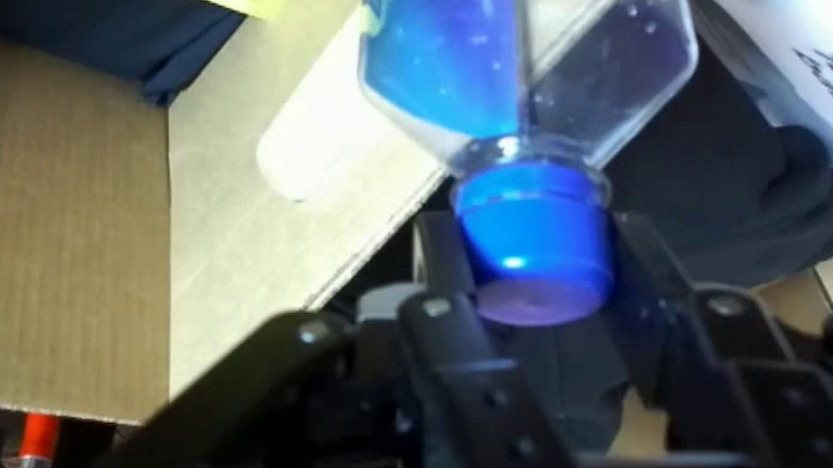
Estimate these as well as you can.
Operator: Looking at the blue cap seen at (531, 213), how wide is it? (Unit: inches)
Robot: Best guess: 1.0 in.
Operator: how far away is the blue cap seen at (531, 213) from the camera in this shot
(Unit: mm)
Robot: Maybe 153 mm.
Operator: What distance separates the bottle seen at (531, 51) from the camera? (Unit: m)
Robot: 0.163 m.
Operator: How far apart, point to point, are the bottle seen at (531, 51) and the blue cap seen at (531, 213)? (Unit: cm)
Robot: Close to 3.2 cm.
